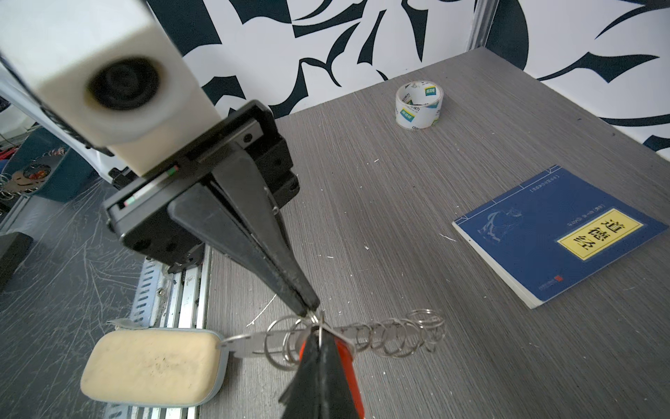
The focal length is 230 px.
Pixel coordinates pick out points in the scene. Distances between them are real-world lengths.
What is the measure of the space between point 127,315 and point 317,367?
0.444 m

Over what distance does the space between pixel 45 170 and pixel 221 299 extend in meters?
0.684

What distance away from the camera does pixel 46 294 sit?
436 mm

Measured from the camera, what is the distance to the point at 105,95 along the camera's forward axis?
67mm

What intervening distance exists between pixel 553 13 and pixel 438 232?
492mm

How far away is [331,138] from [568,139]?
0.410m

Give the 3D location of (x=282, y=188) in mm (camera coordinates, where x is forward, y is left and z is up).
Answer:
(168, 27, 16)

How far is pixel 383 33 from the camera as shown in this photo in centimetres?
58.7

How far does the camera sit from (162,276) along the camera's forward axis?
1.322ft

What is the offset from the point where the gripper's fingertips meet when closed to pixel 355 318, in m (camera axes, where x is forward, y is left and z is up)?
(0.213, -0.047, -0.080)

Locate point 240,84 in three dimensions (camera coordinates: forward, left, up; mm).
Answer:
(608, 205, 309)

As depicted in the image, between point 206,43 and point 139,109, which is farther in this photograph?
point 206,43

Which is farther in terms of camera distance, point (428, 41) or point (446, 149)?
point (428, 41)

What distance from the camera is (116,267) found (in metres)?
0.438

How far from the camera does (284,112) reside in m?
0.684

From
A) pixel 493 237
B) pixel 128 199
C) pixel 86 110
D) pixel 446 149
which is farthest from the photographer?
pixel 446 149

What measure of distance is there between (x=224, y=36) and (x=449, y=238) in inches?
23.80

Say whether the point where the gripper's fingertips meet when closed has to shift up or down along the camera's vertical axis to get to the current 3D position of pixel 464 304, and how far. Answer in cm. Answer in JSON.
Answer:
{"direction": "down", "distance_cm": 5.7}

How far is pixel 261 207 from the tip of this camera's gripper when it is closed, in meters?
0.064

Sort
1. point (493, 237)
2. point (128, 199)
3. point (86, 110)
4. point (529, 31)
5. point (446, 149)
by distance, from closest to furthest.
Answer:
point (86, 110) → point (128, 199) → point (493, 237) → point (446, 149) → point (529, 31)

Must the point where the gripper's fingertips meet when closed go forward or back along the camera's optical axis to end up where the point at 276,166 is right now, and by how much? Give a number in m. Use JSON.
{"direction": "forward", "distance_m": 0.071}

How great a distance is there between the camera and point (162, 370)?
0.274m

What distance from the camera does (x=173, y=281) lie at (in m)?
0.396

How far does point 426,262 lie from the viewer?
1.075 ft

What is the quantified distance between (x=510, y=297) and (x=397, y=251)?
0.456ft

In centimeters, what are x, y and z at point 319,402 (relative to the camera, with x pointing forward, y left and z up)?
(6.1, 0.0, -4.7)

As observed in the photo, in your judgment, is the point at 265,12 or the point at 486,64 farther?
the point at 486,64
